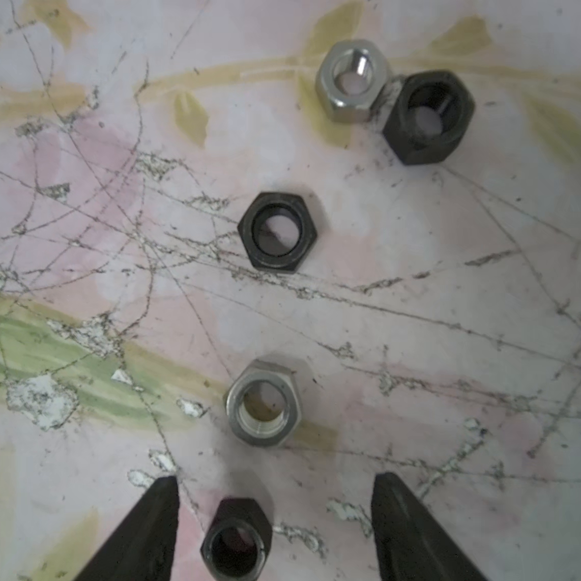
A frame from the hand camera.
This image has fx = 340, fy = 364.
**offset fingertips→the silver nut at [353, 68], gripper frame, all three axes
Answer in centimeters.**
2.7 cm to the right; 10.2 cm up; 7.7 cm forward.

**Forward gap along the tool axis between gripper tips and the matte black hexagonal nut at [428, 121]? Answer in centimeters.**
7.0 cm.

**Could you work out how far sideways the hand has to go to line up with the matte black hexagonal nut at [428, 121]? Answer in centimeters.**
5.3 cm to the right.

